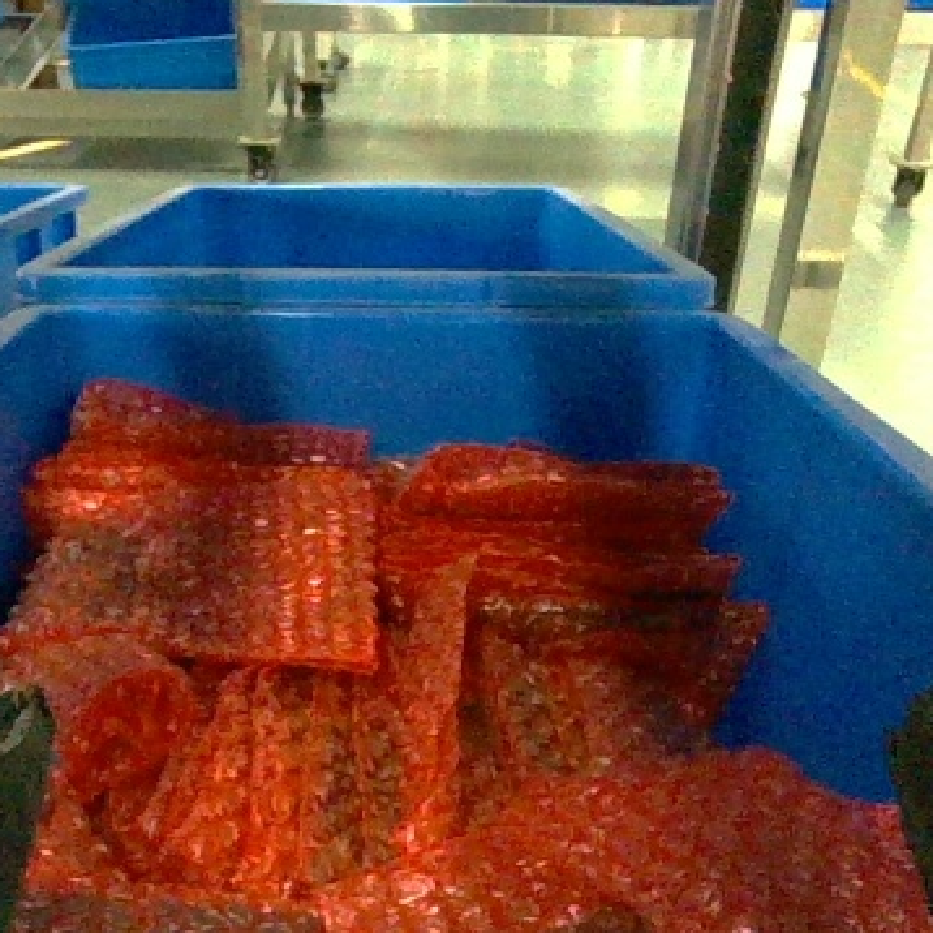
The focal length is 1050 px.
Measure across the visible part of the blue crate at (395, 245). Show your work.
Actual span ≈ 34.8 cm
Opposite edges: (71, 243), (658, 248)
Span in pixels = √((658 - 71)² + (248 - 243)²) = 587 px
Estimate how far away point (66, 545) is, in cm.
42.6
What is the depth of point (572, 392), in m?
0.53
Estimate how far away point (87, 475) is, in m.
0.45
